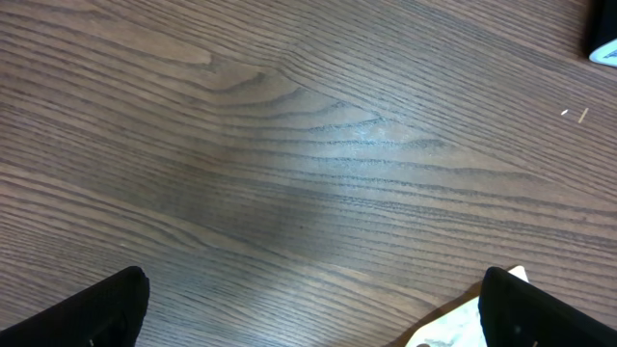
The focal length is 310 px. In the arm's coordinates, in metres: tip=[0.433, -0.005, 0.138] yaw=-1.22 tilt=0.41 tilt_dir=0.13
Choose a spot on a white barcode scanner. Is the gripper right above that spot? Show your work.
White barcode scanner: pixel (601, 56)
Going straight down, the gripper lands at: (290, 207)
Error right in the image ~ 0.237 m
Error up in the image ~ 0.119 m
Image right, in the arm's axes = (cos(yaw), sin(yaw)) = (cos(-1.22), sin(-1.22)) = (0.344, -0.939)
Image up, in the arm's axes = (-sin(yaw), cos(yaw)) = (0.939, 0.344)
Move = error right * image right + error up * image up = 0.237 * (0.344, -0.939) + 0.119 * (0.939, 0.344) = (0.193, -0.182) m
New position = tip + move = (0.433, -0.005) + (0.193, -0.182) = (0.626, -0.187) m
Length of the move = sqrt(0.193**2 + (-0.182)**2) = 0.265 m
Lined up (within 0.02 m)? 0.265 >= 0.02, so no
